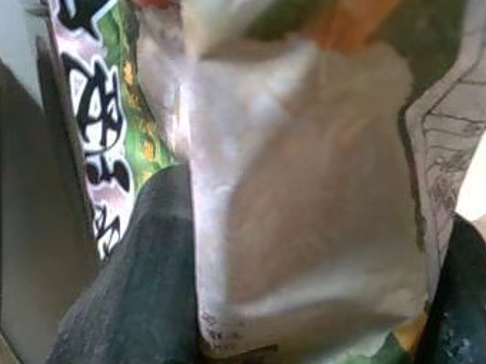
[request] depth from camera for the bag located at (316,94)
(in cm) A rough figure will do.
[reply] 6 cm
[request] I'd like the distance from the camera to the spot at (229,20). (in cm) A rough figure will do.
[reply] 5 cm
[request] The spot at (323,3) is how far from the bag located at (316,94)? (in cm) A rough figure will do.
[reply] 1 cm
[request] Camera distance of the spot at (110,353)? (in cm) A rough figure will do.
[reply] 6 cm
[request] Work out how far the spot at (334,116) is from the camera's viewpoint. (in cm) A rough figure will do.
[reply] 6 cm
[request] Distance, the spot at (424,320) to the spot at (156,93)? (in cm) A rough figure will do.
[reply] 6 cm
